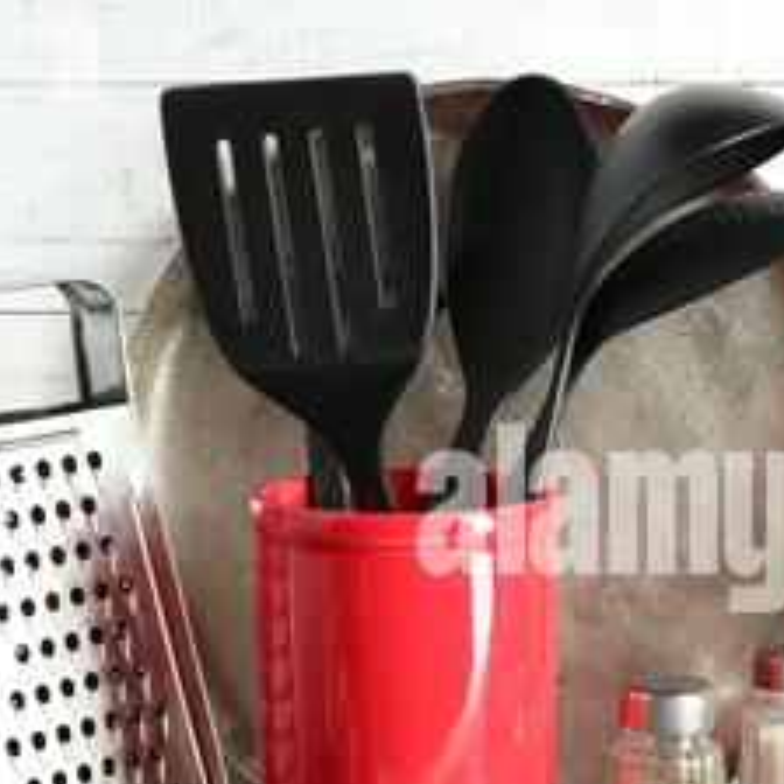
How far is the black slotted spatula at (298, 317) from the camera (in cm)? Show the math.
Opposite edges: (331, 75), (358, 510)
Real size across the view ≈ 19.2 cm
Apparent size = √((358 - 331)² + (510 - 75)²) = 436 px
Focal length ≈ 2130 px
Distance from the camera = focal length · real size / apparent size = 2130 · 19.2 / 436 = 93.8 cm
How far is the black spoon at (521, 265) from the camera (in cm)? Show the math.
Opposite edges: (544, 75), (474, 457)
Real size across the view ≈ 18.7 cm
Apparent size = √((544 - 474)² + (457 - 75)²) = 388 px
Distance from the camera = focal length · real size / apparent size = 2130 · 18.7 / 388 = 102.7 cm
